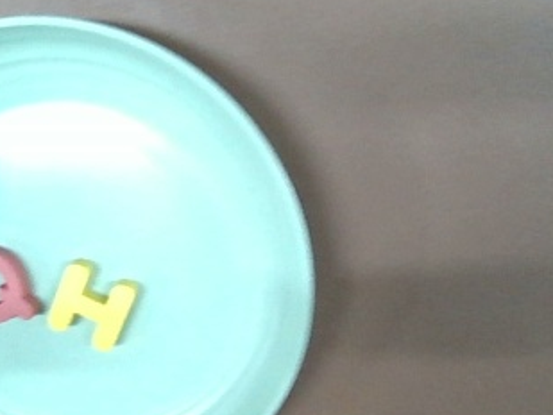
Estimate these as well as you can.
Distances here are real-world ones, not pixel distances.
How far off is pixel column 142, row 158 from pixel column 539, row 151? Around 6 inches, point to point.
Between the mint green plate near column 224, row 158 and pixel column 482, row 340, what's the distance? ~5 inches
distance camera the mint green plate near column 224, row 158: The camera is 10 inches from the mint green plate near column 224, row 158.
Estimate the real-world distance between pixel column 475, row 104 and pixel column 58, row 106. Straight line: 6 inches.
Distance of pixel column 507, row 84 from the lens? Roughly 10 inches.
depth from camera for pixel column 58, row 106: Somewhere near 10 inches.
